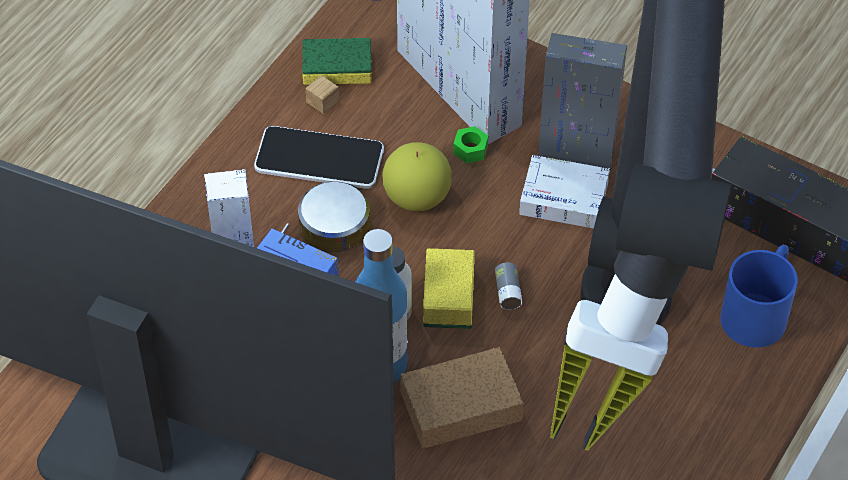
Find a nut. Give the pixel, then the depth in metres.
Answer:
(470, 138), 2.484 metres

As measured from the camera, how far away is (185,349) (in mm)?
2020

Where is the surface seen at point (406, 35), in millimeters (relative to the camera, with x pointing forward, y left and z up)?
(2535, 22, 257)

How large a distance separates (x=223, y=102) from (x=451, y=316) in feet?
4.007

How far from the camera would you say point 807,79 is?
11.337ft

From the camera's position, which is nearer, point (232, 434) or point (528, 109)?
point (232, 434)

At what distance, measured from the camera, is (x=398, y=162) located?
2378mm

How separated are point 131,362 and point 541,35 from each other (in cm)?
164.0

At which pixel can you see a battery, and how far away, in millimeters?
[508,286], 2326 millimeters

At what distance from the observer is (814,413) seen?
304.7 cm

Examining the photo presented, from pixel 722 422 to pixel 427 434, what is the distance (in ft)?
1.089

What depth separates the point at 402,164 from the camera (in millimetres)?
2375

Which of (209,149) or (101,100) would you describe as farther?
(101,100)

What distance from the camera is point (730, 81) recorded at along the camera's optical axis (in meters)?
3.452

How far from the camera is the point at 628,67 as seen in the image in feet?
11.388

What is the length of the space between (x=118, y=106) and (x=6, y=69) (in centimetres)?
21.7

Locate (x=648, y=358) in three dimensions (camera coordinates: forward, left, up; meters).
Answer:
(1.855, -0.207, -0.109)

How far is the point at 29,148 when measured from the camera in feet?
11.015

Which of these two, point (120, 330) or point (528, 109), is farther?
point (528, 109)
